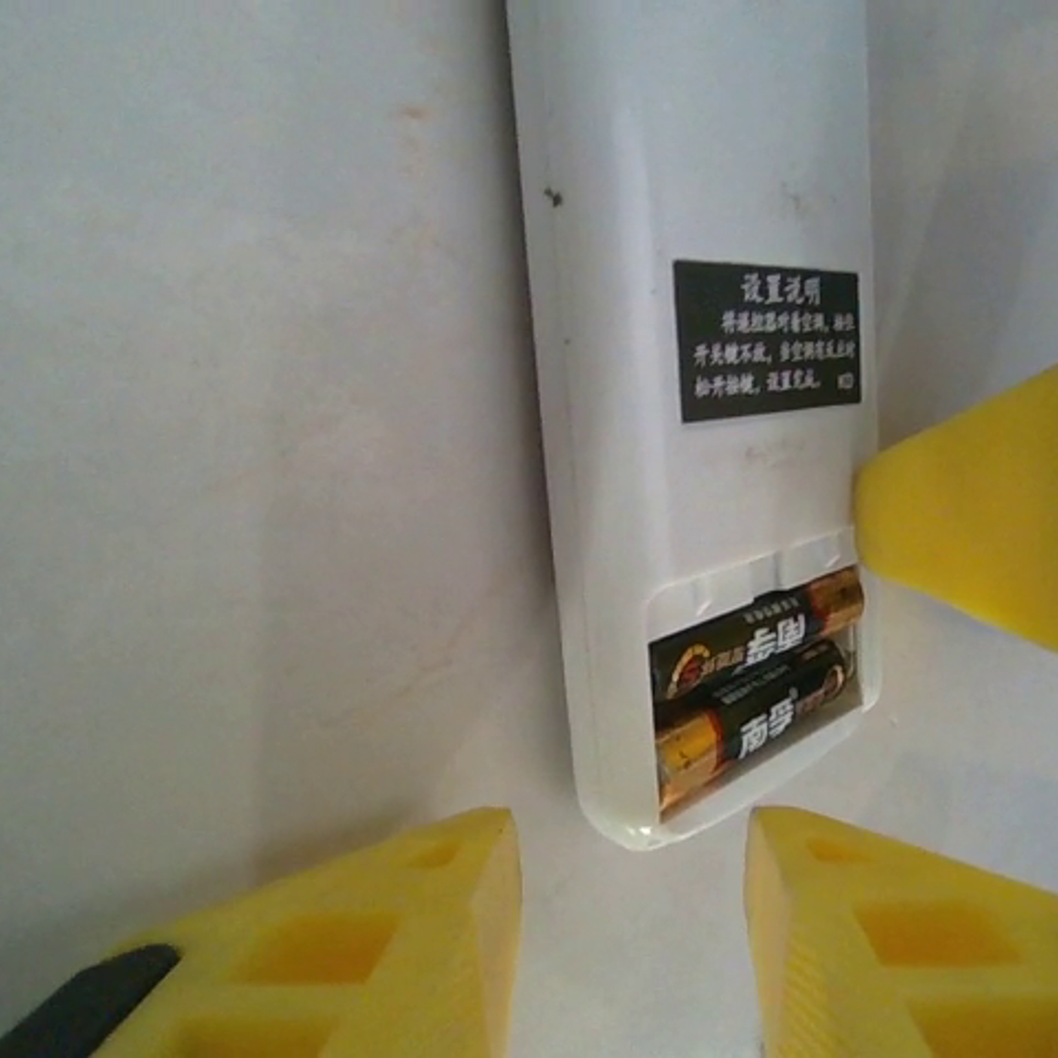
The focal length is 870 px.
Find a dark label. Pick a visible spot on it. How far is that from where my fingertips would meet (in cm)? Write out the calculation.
Where the fingertips would meet: at (632, 850), depth ≈ 9.4 cm
Dark label: at (765, 336), depth ≈ 10.1 cm
Ahead = object depth - fingertip depth = 10.1 - 9.4 = 0.7 cm
Right of the fingertips ≈ 1.6 cm
Down from the fingertips ≈ -5.7 cm
Total distance = √(ahead² + right² + down²) = √(0.7² + 1.6² + (-5.7)²) = 6.0 cm
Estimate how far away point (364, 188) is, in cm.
8.5
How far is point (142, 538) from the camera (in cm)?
7.4
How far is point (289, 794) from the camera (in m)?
0.084
